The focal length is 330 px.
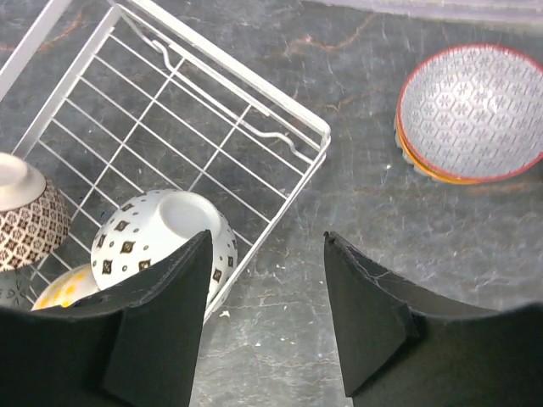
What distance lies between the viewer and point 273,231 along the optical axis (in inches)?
13.69

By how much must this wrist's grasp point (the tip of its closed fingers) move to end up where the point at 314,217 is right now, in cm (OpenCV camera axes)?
(4.6, -0.4, 19.4)

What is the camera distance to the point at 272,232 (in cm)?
34.8

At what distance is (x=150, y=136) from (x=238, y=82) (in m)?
0.12

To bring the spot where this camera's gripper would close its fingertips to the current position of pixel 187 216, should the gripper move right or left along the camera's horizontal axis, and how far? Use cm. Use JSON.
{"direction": "left", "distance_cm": 5.9}

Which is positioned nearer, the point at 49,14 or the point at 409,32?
the point at 49,14

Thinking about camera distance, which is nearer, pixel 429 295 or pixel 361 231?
pixel 429 295

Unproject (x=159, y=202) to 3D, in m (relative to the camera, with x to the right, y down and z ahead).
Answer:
(-0.081, -0.002, 0.239)

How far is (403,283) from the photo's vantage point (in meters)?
0.09

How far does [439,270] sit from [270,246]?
0.17m

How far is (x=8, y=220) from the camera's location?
0.847 ft

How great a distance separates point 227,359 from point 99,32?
1.246 feet

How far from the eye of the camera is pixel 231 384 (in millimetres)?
344

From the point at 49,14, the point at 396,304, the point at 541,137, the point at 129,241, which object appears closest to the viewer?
the point at 396,304

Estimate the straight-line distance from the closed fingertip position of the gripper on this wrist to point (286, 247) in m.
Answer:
0.20

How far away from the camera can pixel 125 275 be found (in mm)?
220

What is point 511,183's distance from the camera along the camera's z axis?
321 millimetres

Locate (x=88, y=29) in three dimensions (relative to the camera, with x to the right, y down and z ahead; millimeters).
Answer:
(-218, -209, 390)

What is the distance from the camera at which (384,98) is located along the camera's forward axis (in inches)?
13.44

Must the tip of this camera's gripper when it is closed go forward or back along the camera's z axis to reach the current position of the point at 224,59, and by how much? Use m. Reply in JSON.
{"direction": "forward", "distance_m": 0.100}

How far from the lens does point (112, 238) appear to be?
0.23 metres

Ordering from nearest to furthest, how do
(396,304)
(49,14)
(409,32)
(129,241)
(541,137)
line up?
1. (396,304)
2. (129,241)
3. (541,137)
4. (49,14)
5. (409,32)

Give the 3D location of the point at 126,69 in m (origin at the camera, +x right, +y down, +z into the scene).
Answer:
(-0.168, -0.157, 0.381)

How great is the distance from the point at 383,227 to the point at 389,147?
3.22 inches

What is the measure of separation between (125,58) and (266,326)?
0.34 meters

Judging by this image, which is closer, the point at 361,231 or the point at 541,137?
the point at 541,137
